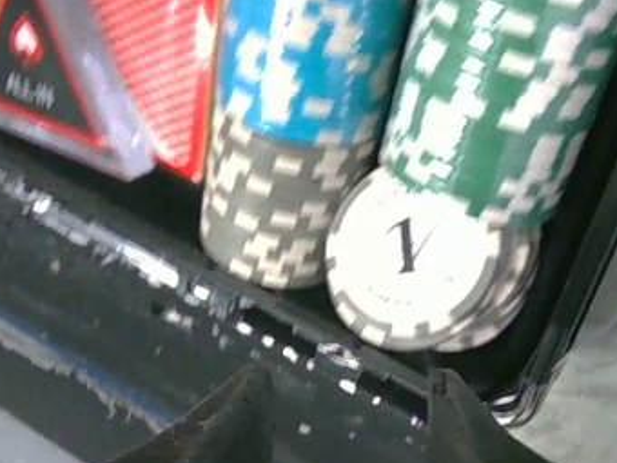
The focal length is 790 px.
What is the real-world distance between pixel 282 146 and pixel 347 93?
0.059 ft

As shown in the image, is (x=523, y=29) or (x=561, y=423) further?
(x=561, y=423)

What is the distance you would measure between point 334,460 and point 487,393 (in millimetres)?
104

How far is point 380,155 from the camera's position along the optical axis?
0.17 metres

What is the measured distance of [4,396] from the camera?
36.7 centimetres

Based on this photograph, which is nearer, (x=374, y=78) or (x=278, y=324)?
(x=374, y=78)

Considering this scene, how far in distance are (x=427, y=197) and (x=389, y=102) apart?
0.03 metres

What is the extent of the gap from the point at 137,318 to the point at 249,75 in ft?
0.51

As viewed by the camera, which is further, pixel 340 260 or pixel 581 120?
pixel 340 260

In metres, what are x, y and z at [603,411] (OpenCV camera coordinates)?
(0.080, 0.048, 0.204)

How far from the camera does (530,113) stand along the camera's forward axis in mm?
140

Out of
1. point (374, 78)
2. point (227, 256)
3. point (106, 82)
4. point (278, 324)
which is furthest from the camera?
point (278, 324)

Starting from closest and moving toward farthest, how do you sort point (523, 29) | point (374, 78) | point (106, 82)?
point (523, 29) < point (374, 78) < point (106, 82)

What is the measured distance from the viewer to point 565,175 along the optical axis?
6.02 inches

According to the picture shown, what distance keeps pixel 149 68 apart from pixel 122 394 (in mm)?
155

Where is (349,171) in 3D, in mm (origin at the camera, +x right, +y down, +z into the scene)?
(10, -13, 179)

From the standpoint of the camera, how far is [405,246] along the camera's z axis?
0.17 metres

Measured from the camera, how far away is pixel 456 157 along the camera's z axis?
148 millimetres

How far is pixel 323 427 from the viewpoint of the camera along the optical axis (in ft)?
0.87

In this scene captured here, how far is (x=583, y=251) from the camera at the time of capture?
15.3 cm

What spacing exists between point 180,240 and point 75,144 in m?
0.04

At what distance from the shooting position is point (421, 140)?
0.496 feet

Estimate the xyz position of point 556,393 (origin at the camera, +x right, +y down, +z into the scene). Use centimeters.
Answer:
(6.9, 4.5, 21.0)
